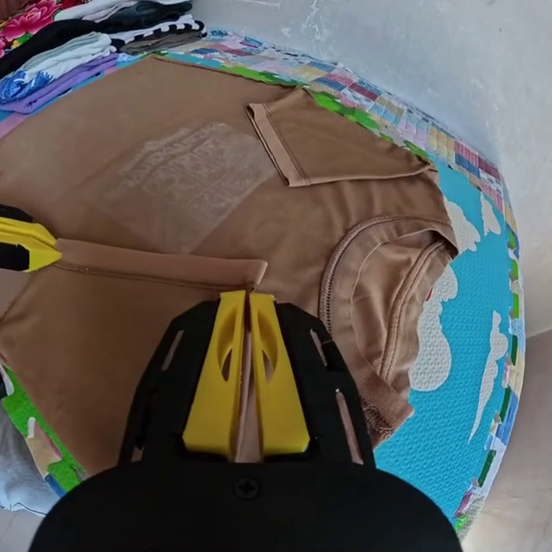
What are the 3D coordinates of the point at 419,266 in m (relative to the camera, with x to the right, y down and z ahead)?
(0.193, -0.016, 0.308)

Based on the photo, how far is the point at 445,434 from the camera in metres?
0.224

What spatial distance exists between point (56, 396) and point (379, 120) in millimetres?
837

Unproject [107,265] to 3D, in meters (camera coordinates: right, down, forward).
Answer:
(-0.191, -0.015, 0.242)

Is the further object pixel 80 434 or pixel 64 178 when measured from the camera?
pixel 64 178

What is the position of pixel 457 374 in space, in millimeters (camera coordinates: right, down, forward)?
(241, 120, 262)

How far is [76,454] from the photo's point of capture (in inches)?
5.76

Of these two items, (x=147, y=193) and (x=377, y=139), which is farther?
(x=377, y=139)

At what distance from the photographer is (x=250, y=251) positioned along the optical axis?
282 mm

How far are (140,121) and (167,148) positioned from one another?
132 millimetres

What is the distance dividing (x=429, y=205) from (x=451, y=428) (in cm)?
34.2

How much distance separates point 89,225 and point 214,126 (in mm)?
276

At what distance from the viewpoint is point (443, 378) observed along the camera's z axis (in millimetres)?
256

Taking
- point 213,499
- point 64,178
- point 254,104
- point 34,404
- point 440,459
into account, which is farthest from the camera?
point 254,104

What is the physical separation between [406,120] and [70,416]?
3.233 ft

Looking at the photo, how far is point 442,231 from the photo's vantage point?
1.062 ft

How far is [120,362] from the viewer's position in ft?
0.649

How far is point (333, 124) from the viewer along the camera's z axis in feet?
1.473

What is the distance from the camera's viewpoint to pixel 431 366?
26.1 centimetres

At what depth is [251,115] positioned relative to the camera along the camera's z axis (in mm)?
433

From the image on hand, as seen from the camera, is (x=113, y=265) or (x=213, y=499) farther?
(x=113, y=265)

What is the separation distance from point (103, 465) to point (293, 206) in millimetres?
366

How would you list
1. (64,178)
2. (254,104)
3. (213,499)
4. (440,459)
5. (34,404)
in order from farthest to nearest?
1. (254,104)
2. (64,178)
3. (440,459)
4. (34,404)
5. (213,499)
